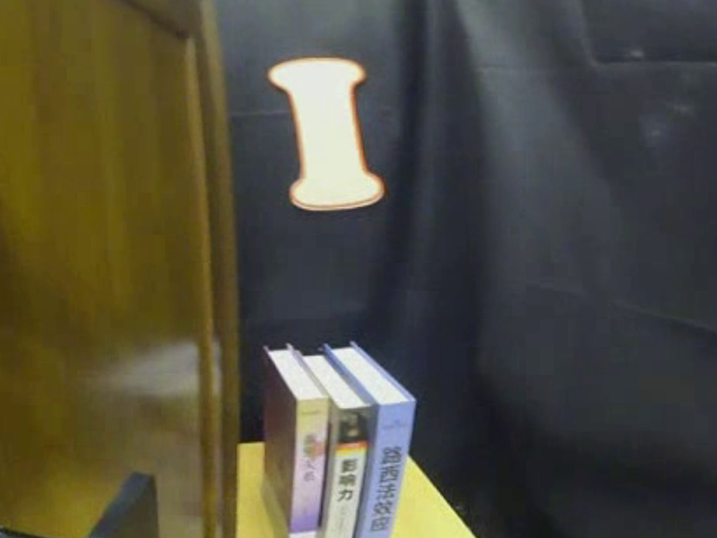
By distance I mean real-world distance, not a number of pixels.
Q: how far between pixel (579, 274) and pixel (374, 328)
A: 401mm.
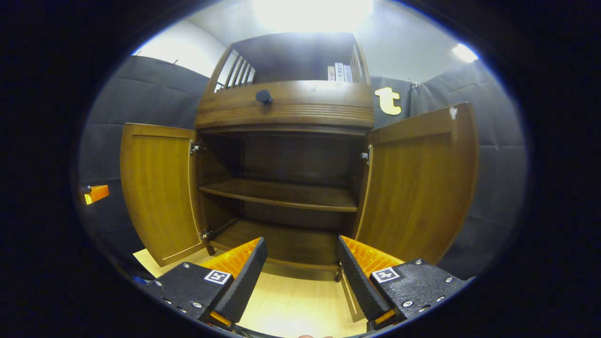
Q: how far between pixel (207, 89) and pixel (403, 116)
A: 1263mm.
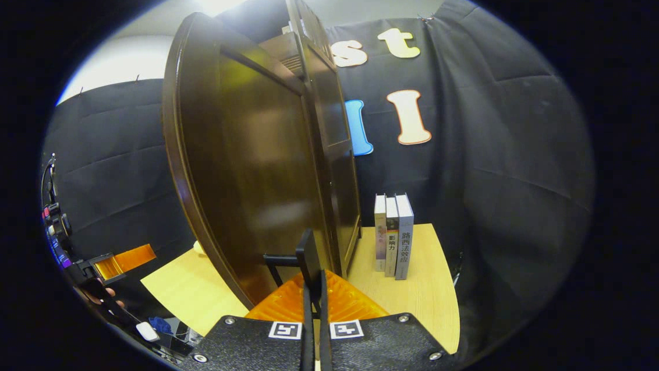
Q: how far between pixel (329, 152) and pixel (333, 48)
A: 862mm.
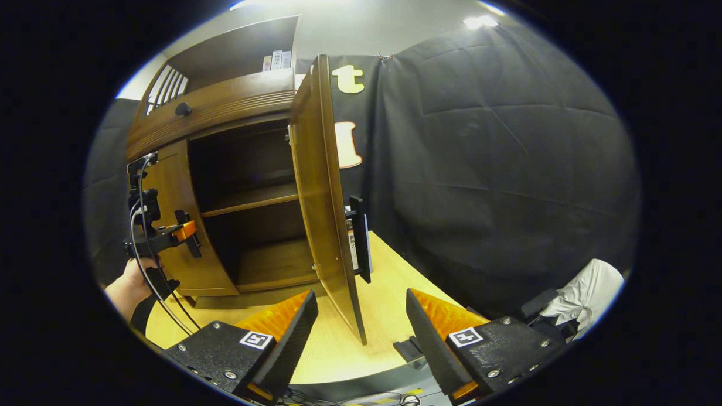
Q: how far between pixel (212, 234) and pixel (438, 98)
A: 1066mm.
